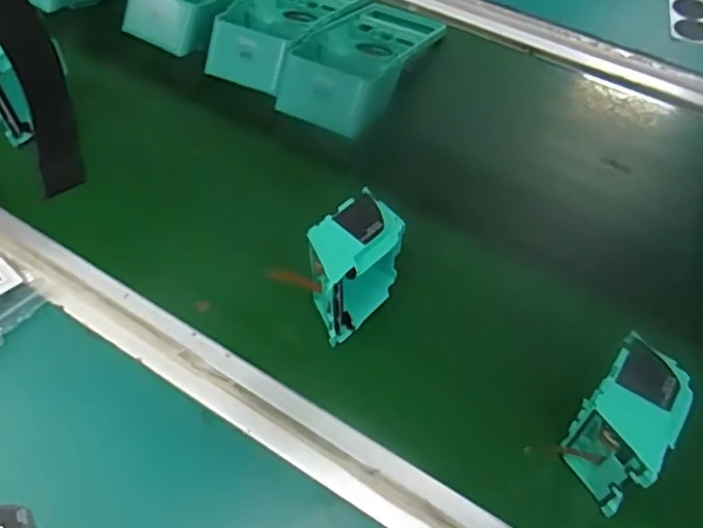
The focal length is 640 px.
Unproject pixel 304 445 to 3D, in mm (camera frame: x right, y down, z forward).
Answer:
(-28, 108, 382)

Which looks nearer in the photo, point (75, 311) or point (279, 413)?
point (279, 413)

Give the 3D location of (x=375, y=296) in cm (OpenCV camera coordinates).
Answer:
(1.6, 2.2, 43.8)

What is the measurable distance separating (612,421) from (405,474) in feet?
0.389

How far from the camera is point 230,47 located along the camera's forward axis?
53.8cm

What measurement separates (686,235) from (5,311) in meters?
0.482

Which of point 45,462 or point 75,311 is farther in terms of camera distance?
point 75,311

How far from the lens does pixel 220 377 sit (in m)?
0.407

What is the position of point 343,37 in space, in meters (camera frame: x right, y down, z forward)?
(-0.007, -0.205, 0.579)

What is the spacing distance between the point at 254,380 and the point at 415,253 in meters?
0.147

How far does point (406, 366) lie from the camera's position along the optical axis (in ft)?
1.409

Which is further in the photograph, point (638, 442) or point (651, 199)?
point (651, 199)

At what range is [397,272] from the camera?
448mm

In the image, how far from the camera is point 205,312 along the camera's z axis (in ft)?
1.442

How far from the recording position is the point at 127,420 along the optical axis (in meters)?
0.398

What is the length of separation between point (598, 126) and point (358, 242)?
0.912 feet

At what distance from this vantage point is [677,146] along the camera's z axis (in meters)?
0.523

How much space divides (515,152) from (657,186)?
112 millimetres

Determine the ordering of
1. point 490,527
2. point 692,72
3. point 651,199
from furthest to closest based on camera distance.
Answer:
point 692,72 > point 651,199 > point 490,527

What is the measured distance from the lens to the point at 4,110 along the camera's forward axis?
508mm

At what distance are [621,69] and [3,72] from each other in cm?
52.2

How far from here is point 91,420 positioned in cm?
39.8

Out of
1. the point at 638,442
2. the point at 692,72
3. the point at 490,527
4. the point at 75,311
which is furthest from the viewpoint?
the point at 692,72
